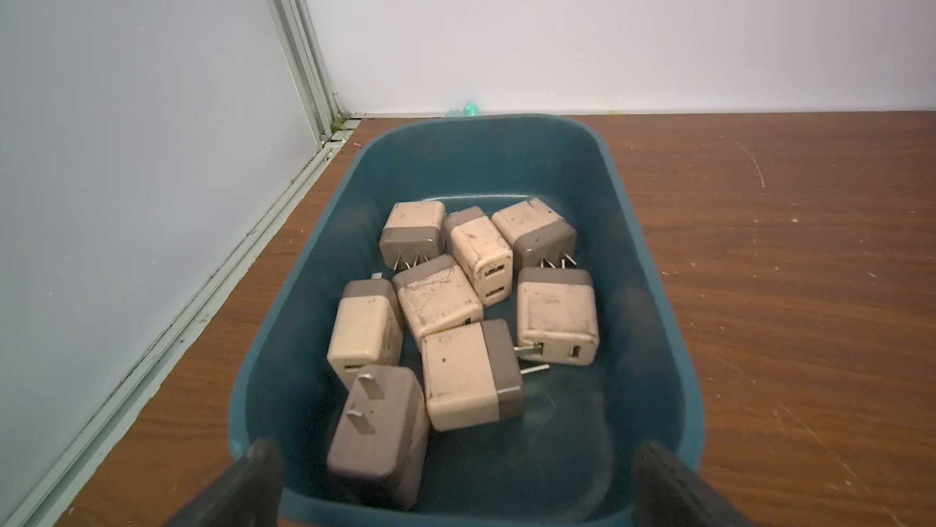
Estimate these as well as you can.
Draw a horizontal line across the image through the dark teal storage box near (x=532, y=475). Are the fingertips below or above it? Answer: above
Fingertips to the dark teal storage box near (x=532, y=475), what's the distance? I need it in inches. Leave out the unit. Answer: 3.3
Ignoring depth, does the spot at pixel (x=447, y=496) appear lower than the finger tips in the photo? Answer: yes
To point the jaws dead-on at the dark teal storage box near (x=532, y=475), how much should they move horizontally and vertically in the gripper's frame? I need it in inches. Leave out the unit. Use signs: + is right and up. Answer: 1.4, -2.7
